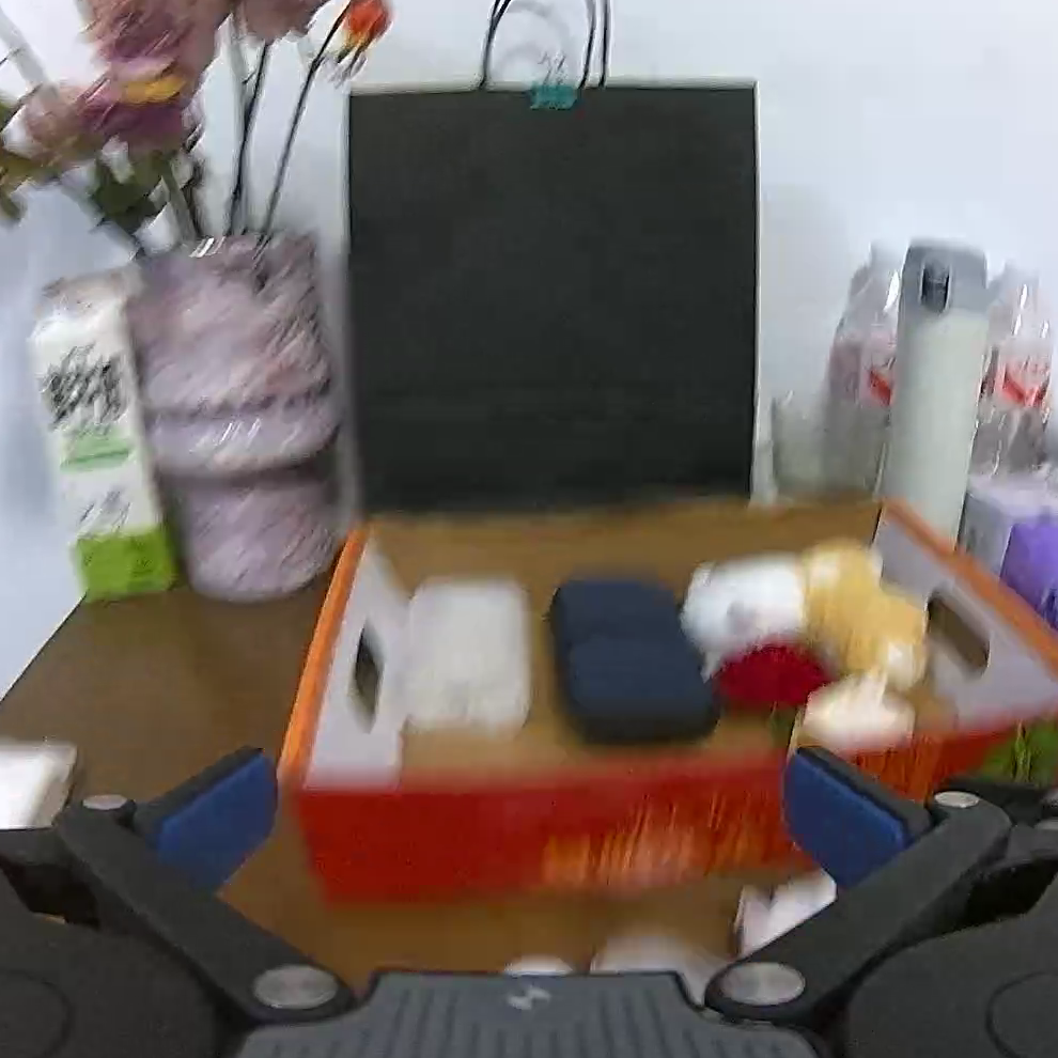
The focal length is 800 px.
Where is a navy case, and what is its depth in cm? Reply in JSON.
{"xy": [631, 660], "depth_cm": 38.4}
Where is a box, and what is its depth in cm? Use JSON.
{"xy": [540, 837], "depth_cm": 26.6}
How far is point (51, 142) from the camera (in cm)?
37.2
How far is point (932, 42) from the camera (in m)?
0.484
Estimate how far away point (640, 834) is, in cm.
27.0
